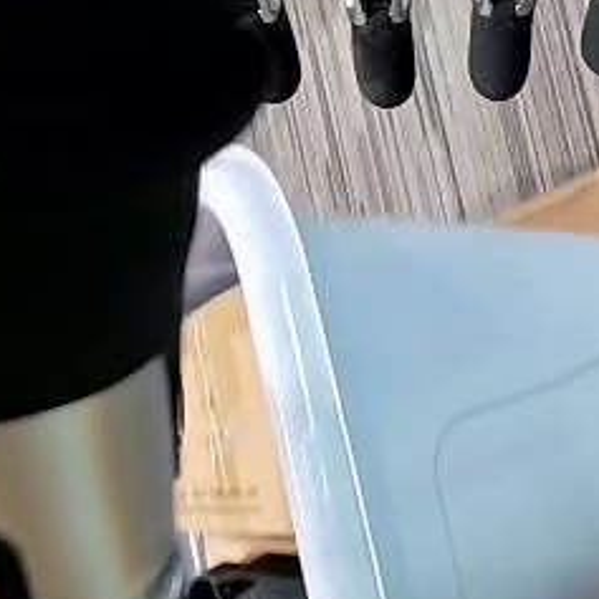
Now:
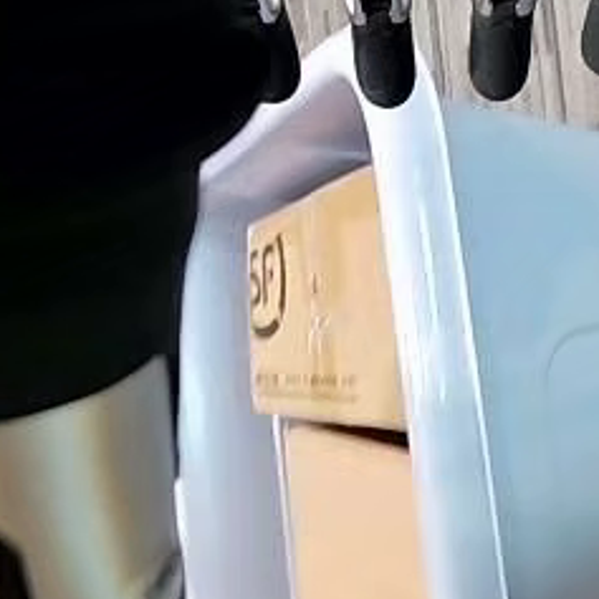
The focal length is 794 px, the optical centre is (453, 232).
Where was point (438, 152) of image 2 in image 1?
[299, 262]
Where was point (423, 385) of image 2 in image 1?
[312, 490]
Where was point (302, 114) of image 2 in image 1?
hidden
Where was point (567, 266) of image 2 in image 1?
[446, 354]
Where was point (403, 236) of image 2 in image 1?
[280, 349]
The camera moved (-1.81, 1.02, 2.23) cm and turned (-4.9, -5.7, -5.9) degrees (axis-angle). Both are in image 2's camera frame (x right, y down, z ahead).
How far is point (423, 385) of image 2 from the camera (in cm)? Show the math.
Same point in image 1: (312, 490)
Lens distortion: small
With the camera's turn undone = (312, 490) rotated by (4.9, 5.7, 5.9) degrees = (373, 403)
Disparity in x = 373 - 423 = -50 px
Pixels from centre = 373 - 453 = -80 px
Depth = (focal length * move right - pixels from centre * move ahead) / disparity = (794 * (-1.81) - (-80) * 2.23) / (-50) = (-1437.14 - (-178.4)) / (-50) = -1258.74 / (-50) = 25.2 cm
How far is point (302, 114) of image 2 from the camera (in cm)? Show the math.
Same point in image 1: hidden, so can't triangulate
Depth ≈ 33.6 cm
